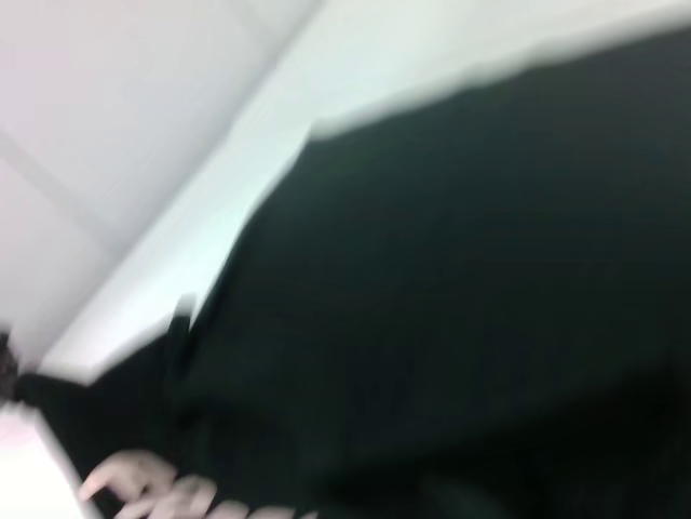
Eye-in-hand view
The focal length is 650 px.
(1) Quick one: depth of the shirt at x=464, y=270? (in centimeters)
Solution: about 43.3 cm
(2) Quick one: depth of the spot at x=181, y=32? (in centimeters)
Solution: about 88.6 cm
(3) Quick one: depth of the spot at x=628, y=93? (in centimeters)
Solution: about 44.8 cm
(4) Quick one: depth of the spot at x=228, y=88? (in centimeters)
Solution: about 94.7 cm
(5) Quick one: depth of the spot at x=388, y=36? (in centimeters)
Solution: about 86.1 cm
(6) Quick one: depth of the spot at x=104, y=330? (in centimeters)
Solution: about 77.4 cm
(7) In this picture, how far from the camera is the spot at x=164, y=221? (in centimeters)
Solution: about 88.8 cm
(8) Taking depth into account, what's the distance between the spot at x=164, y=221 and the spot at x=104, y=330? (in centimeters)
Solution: about 18.1 cm
